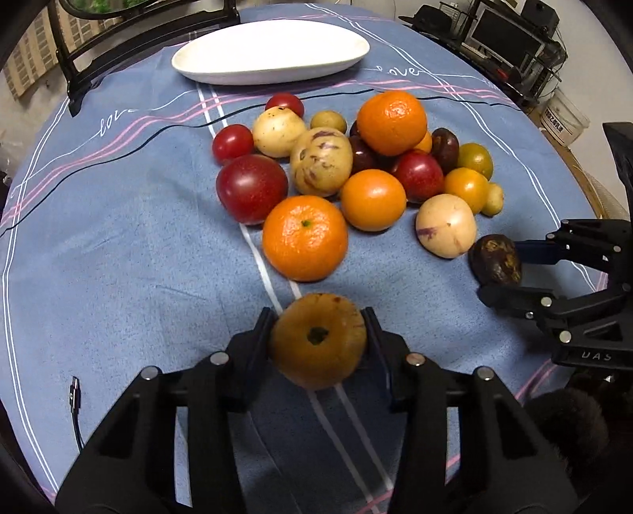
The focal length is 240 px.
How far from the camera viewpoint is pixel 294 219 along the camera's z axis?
0.111 metres

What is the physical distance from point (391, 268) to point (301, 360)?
0.077 meters

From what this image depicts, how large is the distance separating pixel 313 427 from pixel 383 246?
110 millimetres

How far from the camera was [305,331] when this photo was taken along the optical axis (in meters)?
0.096

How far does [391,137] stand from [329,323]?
10.8cm

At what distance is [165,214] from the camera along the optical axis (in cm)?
13.7

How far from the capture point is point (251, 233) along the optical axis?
0.140m

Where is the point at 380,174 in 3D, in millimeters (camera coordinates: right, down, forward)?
(37, -44, 130)

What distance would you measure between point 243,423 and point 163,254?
0.106 meters

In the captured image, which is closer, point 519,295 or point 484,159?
point 519,295

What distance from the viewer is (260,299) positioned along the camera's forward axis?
124 millimetres

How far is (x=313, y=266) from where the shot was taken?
11.3 centimetres

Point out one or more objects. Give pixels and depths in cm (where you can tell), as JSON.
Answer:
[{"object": "brown-yellow round fruit", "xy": [317, 340], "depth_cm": 9.5}, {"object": "USB plug", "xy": [75, 399]}, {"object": "blue tablecloth", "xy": [119, 237], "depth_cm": 12.8}, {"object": "white oval plate", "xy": [273, 51], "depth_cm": 24.6}]

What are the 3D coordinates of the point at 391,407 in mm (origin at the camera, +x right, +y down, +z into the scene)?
(24, 49, 62)

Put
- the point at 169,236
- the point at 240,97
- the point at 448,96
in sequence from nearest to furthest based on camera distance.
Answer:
the point at 169,236
the point at 240,97
the point at 448,96

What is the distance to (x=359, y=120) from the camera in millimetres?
137

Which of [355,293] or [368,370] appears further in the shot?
[355,293]

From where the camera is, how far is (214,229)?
0.138m
